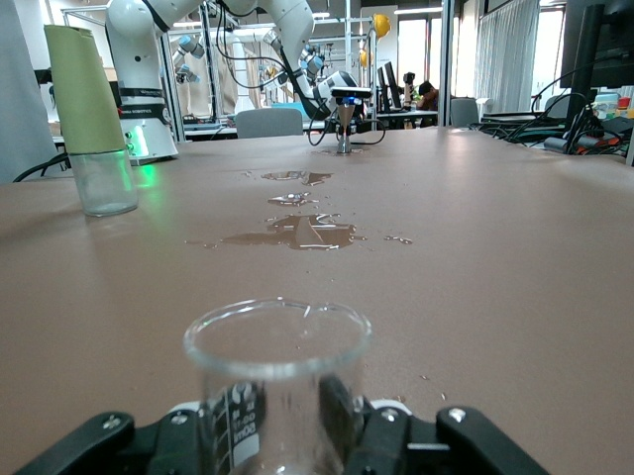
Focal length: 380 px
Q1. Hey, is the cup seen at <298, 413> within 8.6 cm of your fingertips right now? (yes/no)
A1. yes

